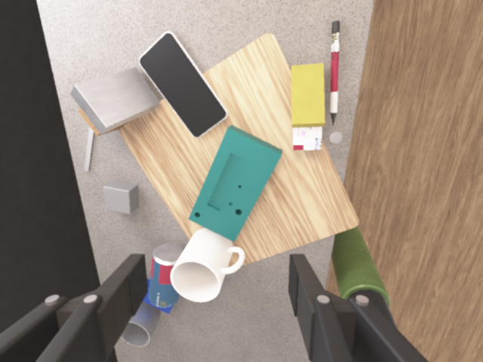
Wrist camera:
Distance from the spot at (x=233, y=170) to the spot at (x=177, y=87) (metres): 0.17 m
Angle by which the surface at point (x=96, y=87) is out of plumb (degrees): 26°
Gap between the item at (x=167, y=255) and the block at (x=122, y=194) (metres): 0.09 m
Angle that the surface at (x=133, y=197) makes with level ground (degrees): 90°
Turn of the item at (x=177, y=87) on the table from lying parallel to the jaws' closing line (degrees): 54°
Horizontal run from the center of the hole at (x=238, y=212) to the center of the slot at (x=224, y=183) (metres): 0.06 m
